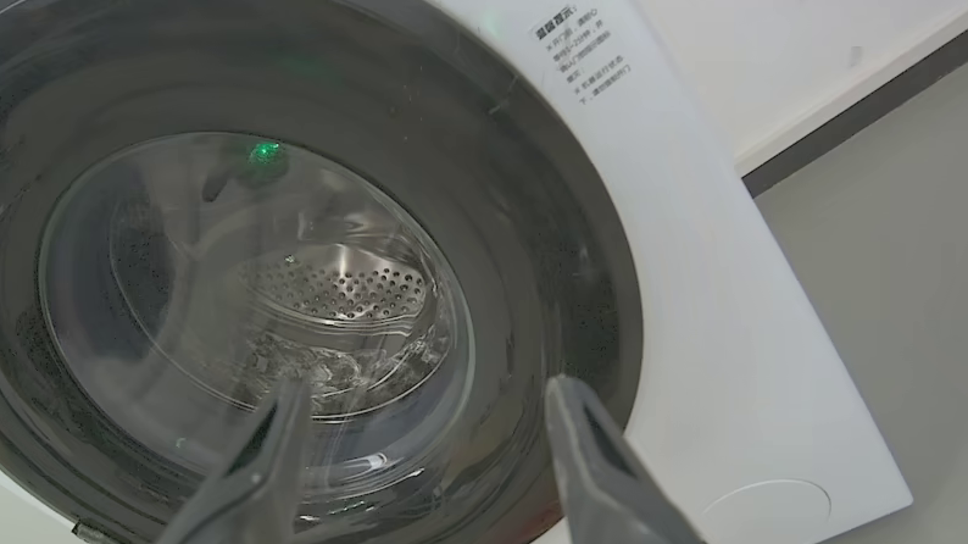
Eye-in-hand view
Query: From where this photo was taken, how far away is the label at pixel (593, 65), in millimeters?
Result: 312 millimeters
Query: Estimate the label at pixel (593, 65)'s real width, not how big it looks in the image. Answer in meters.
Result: 0.032 meters
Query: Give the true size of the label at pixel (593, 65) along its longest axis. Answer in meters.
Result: 0.046 meters
